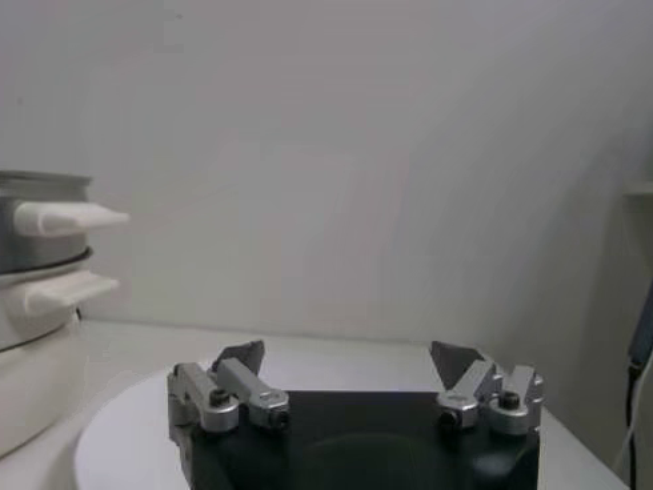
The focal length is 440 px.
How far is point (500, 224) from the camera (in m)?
0.681
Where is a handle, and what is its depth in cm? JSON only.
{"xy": [49, 220], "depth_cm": 31.2}
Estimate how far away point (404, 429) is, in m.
0.142
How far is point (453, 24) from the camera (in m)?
0.634
